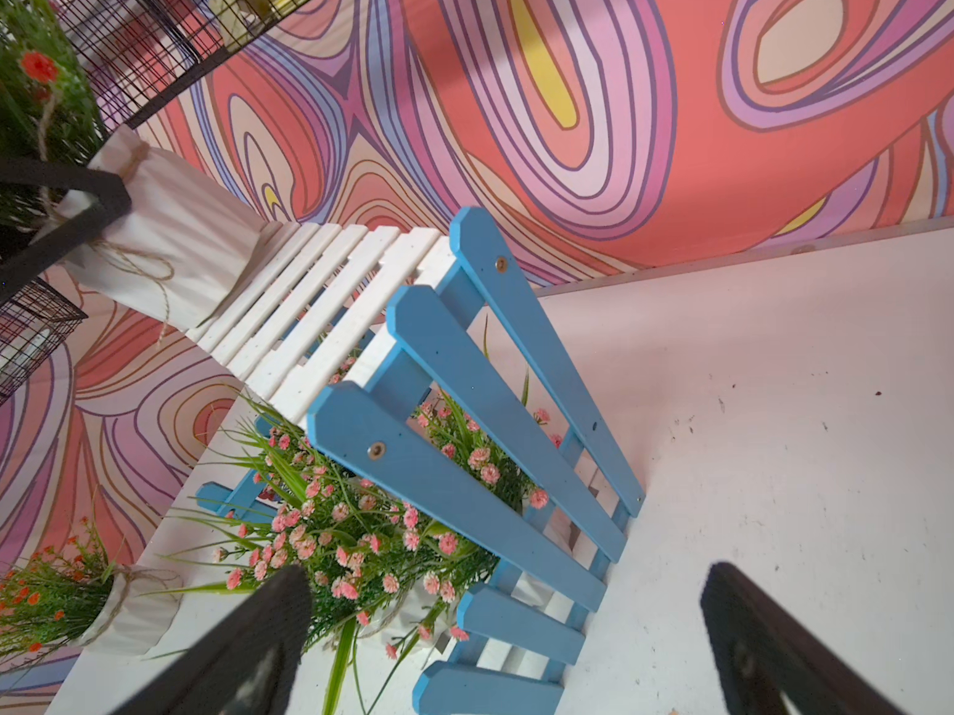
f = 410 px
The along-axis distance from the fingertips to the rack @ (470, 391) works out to 8.4 centimeters.
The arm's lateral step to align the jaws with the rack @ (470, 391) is 1.8 centimeters left.
